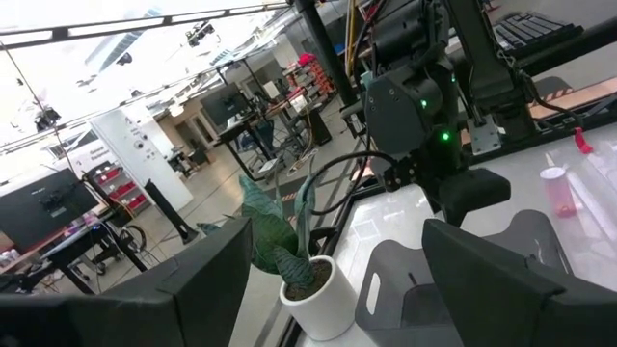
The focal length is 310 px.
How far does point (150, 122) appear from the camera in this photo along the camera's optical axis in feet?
15.175

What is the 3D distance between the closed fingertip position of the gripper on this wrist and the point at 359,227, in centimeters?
54.1

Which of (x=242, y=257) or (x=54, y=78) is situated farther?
(x=54, y=78)

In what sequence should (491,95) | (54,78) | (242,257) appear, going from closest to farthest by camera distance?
(242,257) → (491,95) → (54,78)

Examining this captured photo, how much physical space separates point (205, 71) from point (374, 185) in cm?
472.1

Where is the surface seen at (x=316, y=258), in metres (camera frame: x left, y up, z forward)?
(-0.008, -0.124, 0.470)

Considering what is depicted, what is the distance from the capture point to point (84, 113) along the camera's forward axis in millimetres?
4028

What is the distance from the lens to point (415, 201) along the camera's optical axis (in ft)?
1.995

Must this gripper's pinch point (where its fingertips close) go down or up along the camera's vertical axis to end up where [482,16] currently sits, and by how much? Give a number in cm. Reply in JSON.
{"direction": "up", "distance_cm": 26.6}

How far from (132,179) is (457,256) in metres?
4.680

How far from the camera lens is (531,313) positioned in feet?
0.201

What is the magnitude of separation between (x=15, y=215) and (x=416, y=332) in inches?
115.51

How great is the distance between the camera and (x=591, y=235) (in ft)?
1.176

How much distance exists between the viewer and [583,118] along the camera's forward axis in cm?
51.4

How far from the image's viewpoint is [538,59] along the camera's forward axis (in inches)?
29.52

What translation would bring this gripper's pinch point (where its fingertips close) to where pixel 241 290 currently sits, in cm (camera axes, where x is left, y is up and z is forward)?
(3.1, -1.6, -1.5)

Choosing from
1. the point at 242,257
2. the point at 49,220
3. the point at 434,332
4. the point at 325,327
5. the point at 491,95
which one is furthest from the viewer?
the point at 49,220

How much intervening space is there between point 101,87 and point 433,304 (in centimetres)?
493.0

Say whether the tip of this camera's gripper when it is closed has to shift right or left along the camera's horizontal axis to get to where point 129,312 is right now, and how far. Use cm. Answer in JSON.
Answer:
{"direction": "left", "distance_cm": 3.7}

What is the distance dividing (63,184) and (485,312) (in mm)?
3266

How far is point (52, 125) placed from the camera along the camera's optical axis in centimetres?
380.3

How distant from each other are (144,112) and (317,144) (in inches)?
102.32

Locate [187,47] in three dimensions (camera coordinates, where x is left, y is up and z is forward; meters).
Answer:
(1.837, 1.910, 4.607)

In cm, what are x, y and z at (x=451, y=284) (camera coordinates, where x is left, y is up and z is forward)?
(-4.0, -3.1, 8.9)

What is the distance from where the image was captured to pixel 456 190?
331 millimetres

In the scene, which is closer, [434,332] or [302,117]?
[434,332]

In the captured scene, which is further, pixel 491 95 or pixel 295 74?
pixel 295 74
